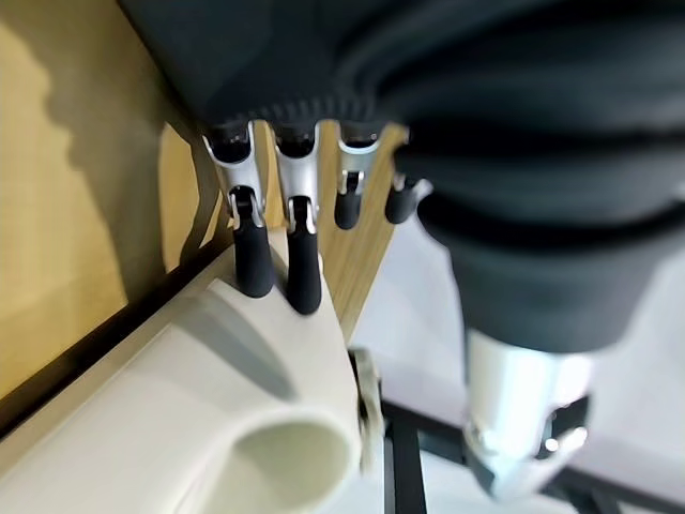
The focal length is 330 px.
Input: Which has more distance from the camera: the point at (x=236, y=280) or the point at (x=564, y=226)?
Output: point at (x=236, y=280)
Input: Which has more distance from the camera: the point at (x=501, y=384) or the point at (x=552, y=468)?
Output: point at (x=552, y=468)
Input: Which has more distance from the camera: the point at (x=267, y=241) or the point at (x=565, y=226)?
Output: point at (x=267, y=241)
